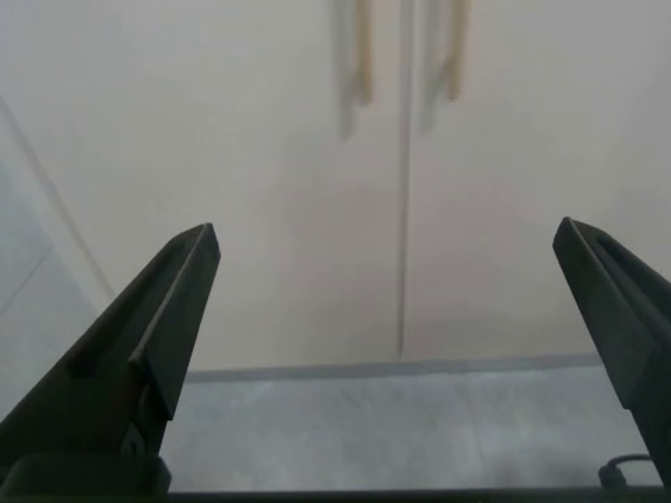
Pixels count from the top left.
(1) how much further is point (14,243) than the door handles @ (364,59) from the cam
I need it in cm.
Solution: About 11.2 centimeters.
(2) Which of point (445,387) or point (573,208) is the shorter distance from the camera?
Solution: Point (573,208).
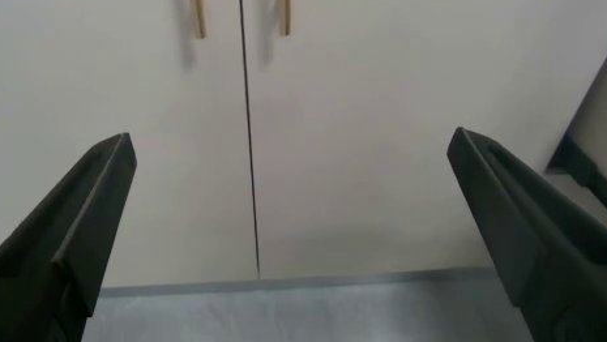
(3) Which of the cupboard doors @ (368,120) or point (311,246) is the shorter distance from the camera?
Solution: The cupboard doors @ (368,120).
